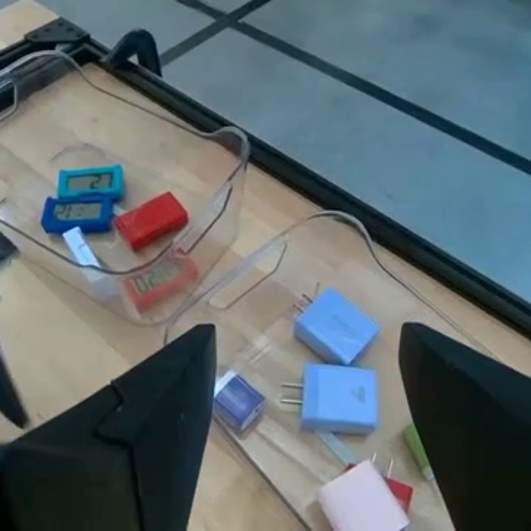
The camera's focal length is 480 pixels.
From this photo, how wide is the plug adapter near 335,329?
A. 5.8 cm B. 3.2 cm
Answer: A
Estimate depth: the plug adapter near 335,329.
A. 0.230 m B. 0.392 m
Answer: B
